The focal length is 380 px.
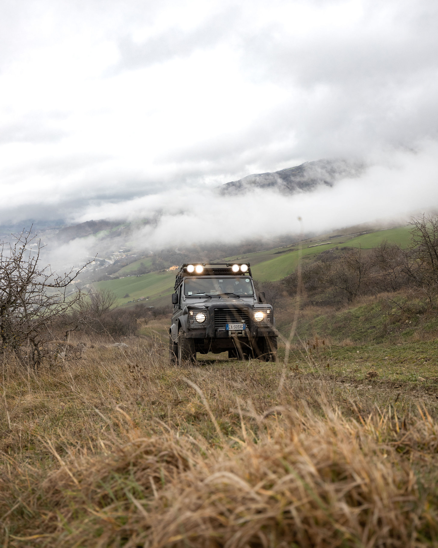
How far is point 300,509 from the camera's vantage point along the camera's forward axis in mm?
1545

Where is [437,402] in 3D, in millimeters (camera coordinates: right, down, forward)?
(2495, 1466, 4391)

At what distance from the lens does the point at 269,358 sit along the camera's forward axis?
9930mm

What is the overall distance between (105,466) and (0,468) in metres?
1.46

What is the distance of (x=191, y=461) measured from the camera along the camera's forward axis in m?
2.11

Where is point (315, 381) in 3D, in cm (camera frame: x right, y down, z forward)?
(121, 134, 480)

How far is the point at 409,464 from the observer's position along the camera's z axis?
2.10 meters

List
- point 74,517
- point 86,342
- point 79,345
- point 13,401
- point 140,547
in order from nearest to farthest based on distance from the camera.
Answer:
point 140,547
point 74,517
point 13,401
point 79,345
point 86,342

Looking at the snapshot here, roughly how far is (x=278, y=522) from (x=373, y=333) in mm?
16629

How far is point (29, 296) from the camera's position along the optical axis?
28.5ft

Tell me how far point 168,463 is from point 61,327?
8.65 meters

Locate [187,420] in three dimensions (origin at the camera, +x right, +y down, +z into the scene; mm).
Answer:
(-327, 1500, 3924)

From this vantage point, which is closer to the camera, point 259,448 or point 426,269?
point 259,448

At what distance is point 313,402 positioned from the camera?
3.64 meters

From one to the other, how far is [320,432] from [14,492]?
2.23 meters

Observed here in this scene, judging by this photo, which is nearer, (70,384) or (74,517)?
(74,517)

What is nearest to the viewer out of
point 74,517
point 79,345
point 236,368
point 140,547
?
point 140,547

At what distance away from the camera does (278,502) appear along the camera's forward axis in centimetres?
160

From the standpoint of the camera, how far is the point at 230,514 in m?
1.62

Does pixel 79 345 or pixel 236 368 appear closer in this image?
pixel 236 368

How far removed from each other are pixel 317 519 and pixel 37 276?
8.34 m

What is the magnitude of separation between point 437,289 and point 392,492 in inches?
628

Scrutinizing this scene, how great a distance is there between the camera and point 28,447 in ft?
13.2
